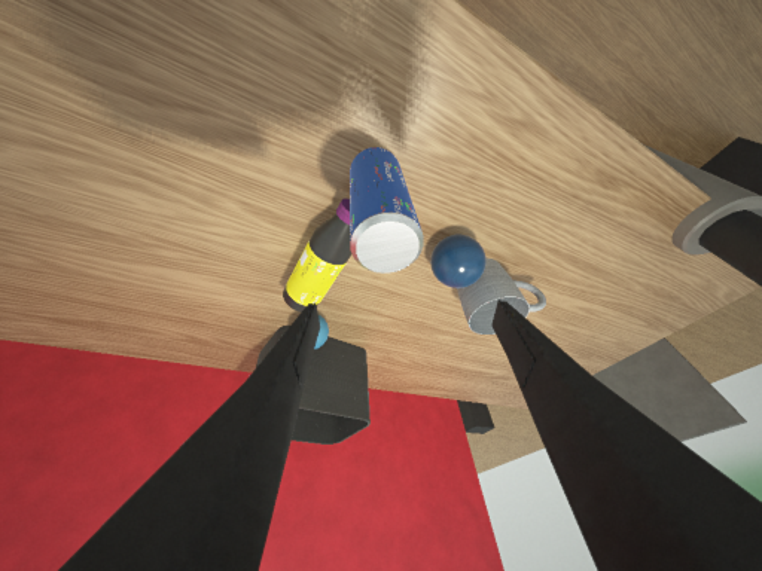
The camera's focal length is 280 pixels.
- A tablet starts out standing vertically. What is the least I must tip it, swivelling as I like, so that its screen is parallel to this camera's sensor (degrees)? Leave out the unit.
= 45
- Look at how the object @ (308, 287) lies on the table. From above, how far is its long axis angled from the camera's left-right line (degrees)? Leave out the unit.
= 58
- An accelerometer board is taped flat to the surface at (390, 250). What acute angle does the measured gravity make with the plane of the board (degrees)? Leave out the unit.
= 90
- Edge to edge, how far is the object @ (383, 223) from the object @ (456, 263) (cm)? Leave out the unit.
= 8
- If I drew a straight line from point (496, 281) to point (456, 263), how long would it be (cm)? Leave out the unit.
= 7
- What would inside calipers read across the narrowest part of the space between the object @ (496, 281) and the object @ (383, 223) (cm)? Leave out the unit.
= 16
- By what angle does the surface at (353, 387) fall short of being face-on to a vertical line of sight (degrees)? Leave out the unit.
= 90
